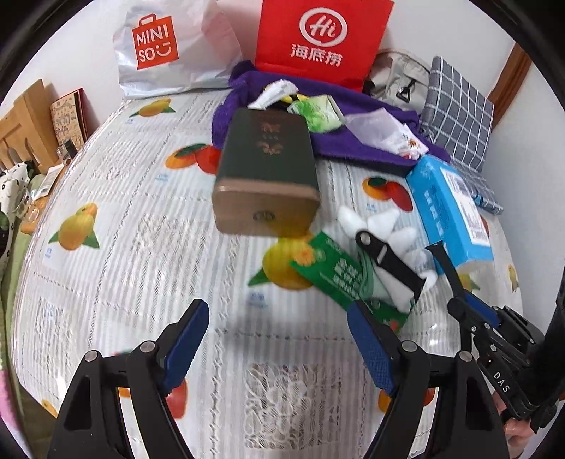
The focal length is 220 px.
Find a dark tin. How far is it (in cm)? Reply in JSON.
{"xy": [268, 169], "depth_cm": 15.4}
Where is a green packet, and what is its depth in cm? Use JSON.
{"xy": [335, 272], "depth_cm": 18.9}
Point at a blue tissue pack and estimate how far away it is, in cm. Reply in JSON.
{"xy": [451, 208], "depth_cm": 19.3}
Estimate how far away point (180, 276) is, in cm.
16.9
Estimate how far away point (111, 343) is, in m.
0.129
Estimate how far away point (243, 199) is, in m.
0.151
